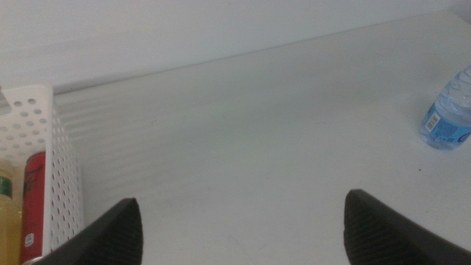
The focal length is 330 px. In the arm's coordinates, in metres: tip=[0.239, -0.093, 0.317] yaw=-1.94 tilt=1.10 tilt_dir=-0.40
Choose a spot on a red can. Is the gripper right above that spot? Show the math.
Red can: at (33, 195)
Where the gripper would land: below the image
Offset right in the image ~ -0.230 m
Offset up in the image ~ 0.154 m
Image right, in the arm's axes = (cos(yaw), sin(yaw)) = (cos(-1.94), sin(-1.94)) = (-0.361, -0.933)
Image up, in the arm's axes = (-sin(yaw), cos(yaw)) = (0.933, -0.361)
Move = offset right * image right + offset up * image up = -0.230 * (-0.361, -0.933) + 0.154 * (0.933, -0.361) = (0.227, 0.159) m
Target = tip + move = (0.239, -0.093) + (0.227, 0.159) = (0.466, 0.066) m
Distance to move = sqrt(0.227**2 + 0.159**2) = 0.277 m
Lined up (within 0.02 m)? 0.277 >= 0.02, so no
